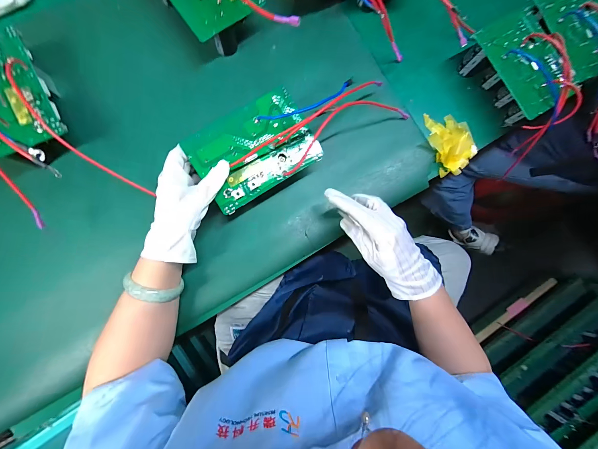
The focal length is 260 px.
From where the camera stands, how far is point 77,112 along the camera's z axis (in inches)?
14.75

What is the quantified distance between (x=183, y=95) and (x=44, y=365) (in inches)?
19.39

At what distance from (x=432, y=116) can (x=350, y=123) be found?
0.479ft

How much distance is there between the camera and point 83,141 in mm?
364

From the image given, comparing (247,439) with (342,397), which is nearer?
(247,439)

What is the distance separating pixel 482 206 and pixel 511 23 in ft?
3.286

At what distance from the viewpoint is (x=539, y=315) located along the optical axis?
0.959 m

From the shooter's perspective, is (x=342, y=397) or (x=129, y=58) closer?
(x=342, y=397)

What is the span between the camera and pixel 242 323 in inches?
18.70

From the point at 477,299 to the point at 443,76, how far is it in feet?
3.637

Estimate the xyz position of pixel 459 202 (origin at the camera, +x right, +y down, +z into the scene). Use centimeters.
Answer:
(54.1, -7.5, 86.4)

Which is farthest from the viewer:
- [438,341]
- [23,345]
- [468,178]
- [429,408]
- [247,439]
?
[468,178]

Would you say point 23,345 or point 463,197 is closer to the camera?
point 23,345

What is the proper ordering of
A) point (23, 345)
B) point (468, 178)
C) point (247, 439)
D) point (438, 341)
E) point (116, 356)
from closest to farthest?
point (247, 439)
point (116, 356)
point (438, 341)
point (23, 345)
point (468, 178)

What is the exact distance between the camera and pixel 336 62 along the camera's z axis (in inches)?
16.52

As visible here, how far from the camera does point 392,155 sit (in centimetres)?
42.0

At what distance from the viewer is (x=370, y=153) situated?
41.9 centimetres

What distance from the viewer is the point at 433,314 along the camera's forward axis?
360mm

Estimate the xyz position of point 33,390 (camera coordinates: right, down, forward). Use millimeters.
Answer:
(-415, 259, 399)

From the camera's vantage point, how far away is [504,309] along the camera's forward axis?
1.072 m

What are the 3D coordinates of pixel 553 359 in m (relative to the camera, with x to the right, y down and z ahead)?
(0.807, 0.428, 0.809)

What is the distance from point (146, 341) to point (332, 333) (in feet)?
0.909

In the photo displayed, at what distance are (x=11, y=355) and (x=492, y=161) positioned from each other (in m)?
1.098
